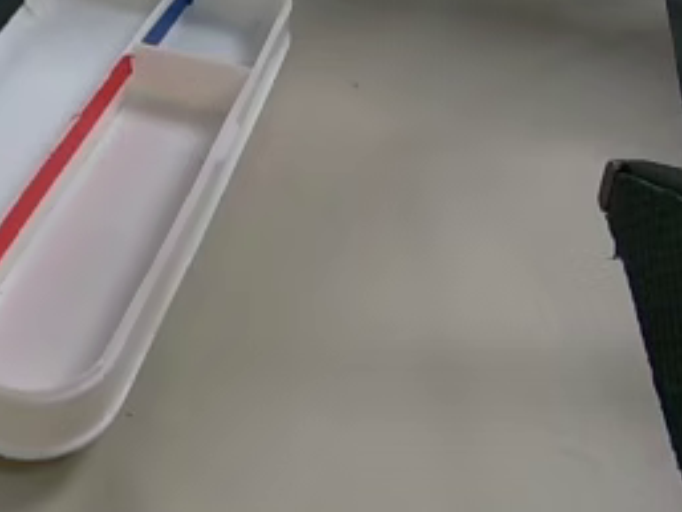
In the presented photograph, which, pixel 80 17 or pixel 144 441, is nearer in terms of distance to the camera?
pixel 144 441

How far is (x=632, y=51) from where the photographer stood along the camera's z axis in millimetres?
368

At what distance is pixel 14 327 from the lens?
0.213 meters

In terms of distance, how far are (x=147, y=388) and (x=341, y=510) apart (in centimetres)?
4.5

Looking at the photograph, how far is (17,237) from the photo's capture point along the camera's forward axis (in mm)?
231

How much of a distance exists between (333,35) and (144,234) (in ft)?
0.407

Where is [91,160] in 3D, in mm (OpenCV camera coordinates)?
(-63, -24, 259)

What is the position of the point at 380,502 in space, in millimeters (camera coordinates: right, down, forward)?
(7, 45, 204)

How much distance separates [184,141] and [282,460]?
10.0cm

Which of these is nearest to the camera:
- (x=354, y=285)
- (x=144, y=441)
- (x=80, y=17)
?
(x=144, y=441)

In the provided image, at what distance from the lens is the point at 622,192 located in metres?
0.107

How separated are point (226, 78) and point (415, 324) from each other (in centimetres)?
8.4

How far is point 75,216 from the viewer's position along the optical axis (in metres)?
0.242

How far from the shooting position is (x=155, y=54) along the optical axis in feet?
0.901

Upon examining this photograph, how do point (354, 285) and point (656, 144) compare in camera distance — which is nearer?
point (354, 285)

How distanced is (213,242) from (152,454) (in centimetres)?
6.4

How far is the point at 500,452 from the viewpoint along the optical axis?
0.220 m

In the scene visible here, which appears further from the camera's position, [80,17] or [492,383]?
[80,17]

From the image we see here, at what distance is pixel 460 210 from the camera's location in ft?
0.918

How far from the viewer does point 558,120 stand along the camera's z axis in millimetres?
325

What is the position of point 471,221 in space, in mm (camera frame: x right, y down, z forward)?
(33, -9, 278)

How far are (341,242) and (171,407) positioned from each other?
0.069 metres

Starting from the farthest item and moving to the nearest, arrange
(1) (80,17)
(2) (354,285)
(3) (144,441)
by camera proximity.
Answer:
(1) (80,17), (2) (354,285), (3) (144,441)
